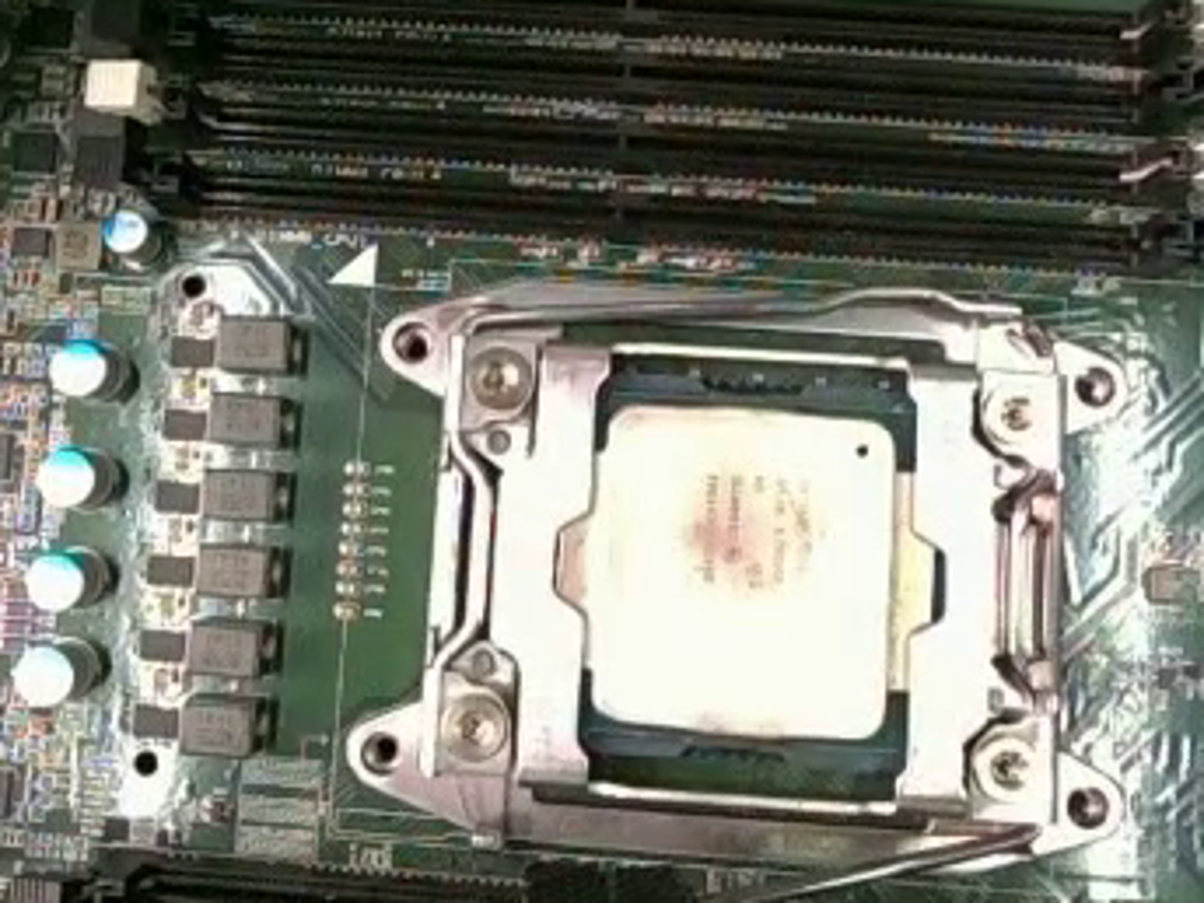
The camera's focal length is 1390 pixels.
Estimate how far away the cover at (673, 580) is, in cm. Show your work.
True span ≈ 8.3 cm
Edge pixels: (432, 575), (1059, 590)
Span in the image = √((1059 − 432)² + (590 − 575)²) = 627 px
Depth = focal length × true span ÷ span in the image = 1390 × 8.3 ÷ 627 = 18.4 cm
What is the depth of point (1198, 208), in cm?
17.9
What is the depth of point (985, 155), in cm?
19.2
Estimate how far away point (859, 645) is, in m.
0.180
